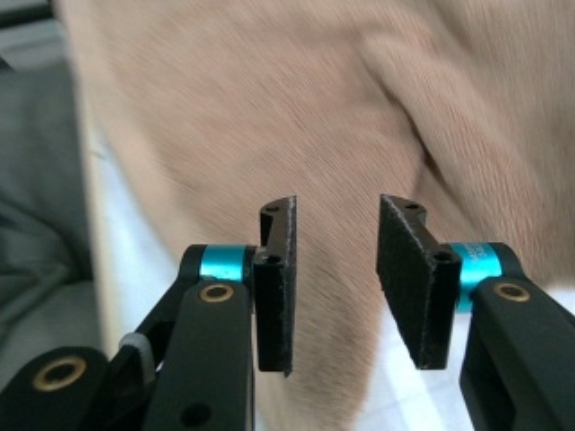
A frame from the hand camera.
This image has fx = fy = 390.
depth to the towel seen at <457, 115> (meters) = 0.189
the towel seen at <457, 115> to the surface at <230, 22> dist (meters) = 0.141
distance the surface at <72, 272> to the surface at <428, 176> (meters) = 0.274
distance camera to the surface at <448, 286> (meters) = 0.076
